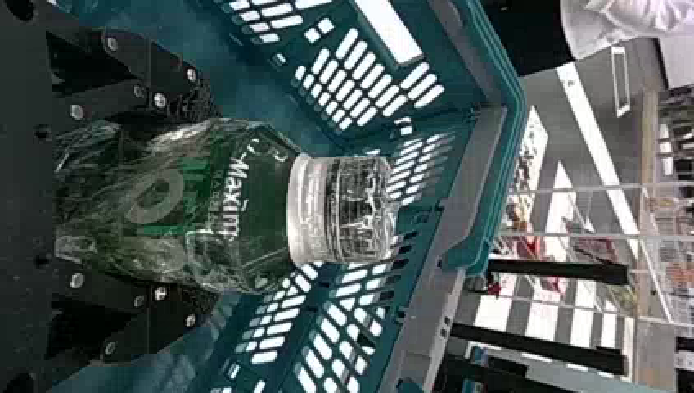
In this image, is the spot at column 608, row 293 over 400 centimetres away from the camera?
no
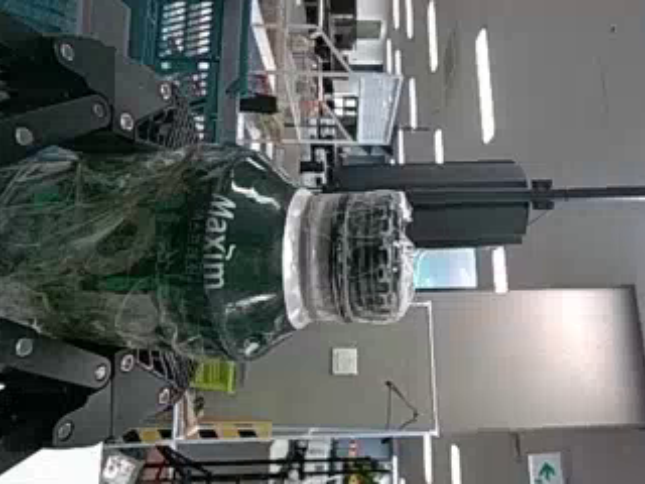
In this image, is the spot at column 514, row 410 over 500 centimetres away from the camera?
no
